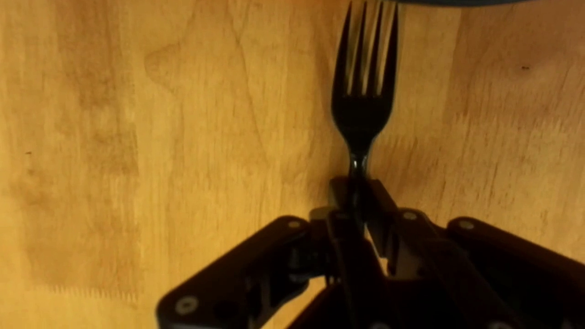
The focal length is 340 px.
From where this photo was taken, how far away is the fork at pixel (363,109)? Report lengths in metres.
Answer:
The fork at pixel (363,109) sits about 0.157 m away.
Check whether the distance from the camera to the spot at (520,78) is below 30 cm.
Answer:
yes
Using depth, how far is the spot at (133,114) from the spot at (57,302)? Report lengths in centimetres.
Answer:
They're about 13.0 cm apart.
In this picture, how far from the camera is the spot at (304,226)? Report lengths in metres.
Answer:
Maybe 0.120 m.
